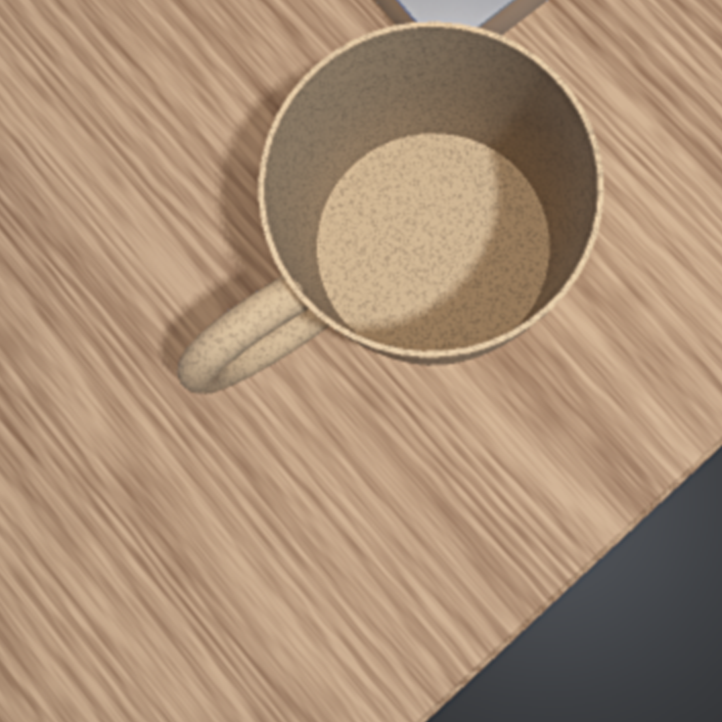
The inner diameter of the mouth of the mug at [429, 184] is 7.5 cm.
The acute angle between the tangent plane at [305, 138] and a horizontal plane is 88°.
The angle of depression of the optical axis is 84°.
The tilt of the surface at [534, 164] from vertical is 4°.
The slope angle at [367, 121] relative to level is 87°.
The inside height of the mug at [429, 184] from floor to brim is 7.1 cm.
